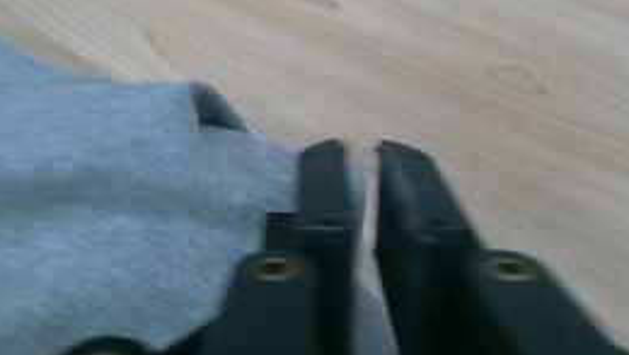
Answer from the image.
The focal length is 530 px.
Prompt: Looking at this photo, what's the depth of pixel column 547, row 187?
A) 17 centimetres B) 11 centimetres
Response: A

Prompt: What's the camera depth reading for pixel column 269, row 303? A rough figure will do.
Response: 6 centimetres

Prompt: Distance of pixel column 393, row 30 from the lens?
A) 13 centimetres B) 8 centimetres C) 32 centimetres D) 20 centimetres
Response: D

Prompt: If I'm looking through this camera, how far away is pixel column 306, row 121?
A) 18 centimetres B) 147 centimetres C) 73 centimetres D) 37 centimetres
Response: A

Prompt: What's the distance from my viewpoint to pixel column 622, row 163?
A) 8 centimetres B) 17 centimetres
Response: B

